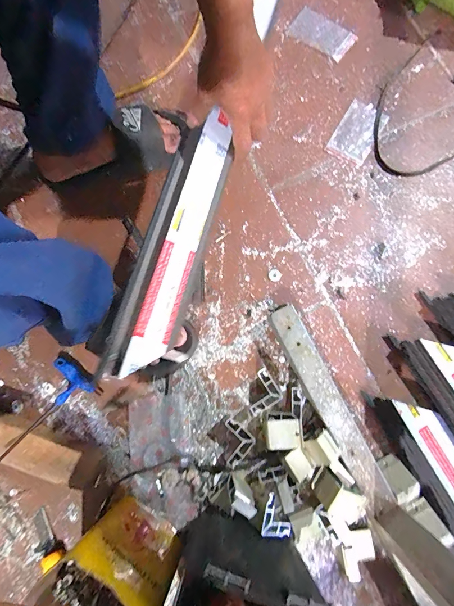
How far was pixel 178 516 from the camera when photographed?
18.42 inches

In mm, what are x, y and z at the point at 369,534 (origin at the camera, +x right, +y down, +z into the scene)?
(198, 322, 453)

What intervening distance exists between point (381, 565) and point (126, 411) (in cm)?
42.3

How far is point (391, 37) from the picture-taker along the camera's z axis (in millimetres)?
589

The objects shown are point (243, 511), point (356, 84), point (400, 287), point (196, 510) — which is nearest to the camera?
point (243, 511)

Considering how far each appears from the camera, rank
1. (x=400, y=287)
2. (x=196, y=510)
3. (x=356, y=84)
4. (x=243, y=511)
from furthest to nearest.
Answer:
(x=356, y=84) > (x=400, y=287) > (x=196, y=510) > (x=243, y=511)

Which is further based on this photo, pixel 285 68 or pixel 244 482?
pixel 285 68

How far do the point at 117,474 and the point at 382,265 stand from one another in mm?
526

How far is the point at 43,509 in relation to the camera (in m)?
0.48

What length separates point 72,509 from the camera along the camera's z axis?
18.84 inches

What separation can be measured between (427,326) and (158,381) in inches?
17.13

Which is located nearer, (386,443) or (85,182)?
(386,443)

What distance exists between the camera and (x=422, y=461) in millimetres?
462

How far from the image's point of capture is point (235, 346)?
0.52 meters

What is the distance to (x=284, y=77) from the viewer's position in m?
0.59

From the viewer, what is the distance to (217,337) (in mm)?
516

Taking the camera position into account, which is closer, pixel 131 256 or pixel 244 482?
pixel 244 482

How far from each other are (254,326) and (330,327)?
12.2 centimetres

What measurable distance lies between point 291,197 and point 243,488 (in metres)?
0.46

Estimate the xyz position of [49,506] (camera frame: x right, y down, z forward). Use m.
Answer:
(-0.261, 0.299, 0.478)

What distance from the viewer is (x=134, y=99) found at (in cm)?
58.8

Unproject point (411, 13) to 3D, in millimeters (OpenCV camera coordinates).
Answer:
(349, -547, 615)

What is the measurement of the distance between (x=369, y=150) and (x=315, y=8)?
30.8 cm
